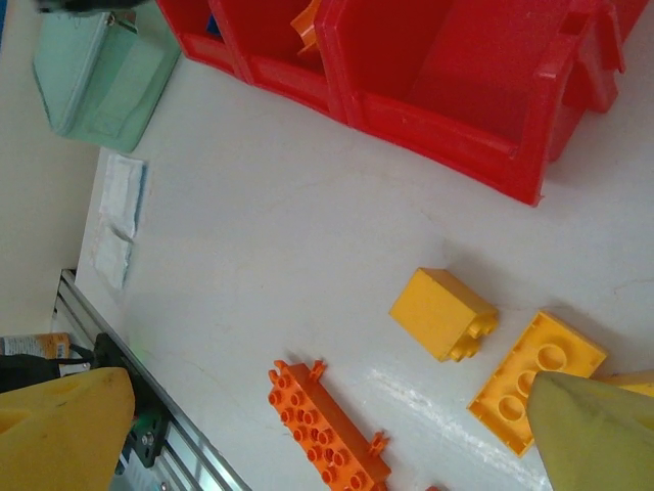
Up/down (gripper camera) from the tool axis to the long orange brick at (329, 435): Down.
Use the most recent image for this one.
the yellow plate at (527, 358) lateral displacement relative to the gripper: Right by 4 in.
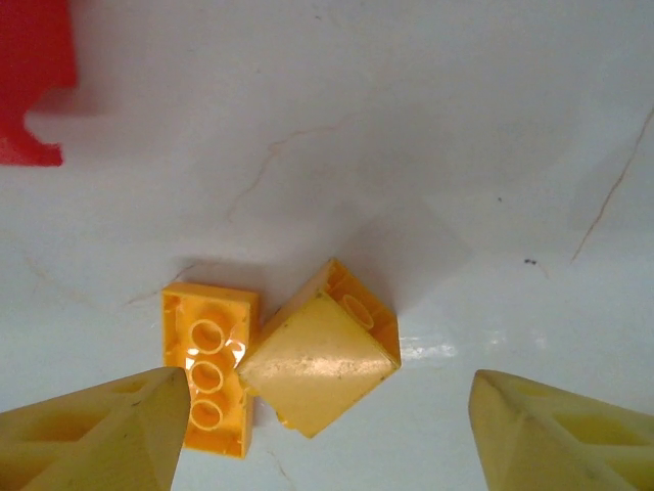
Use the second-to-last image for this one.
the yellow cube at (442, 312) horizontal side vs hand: Right.
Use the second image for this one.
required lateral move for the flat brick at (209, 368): Left.
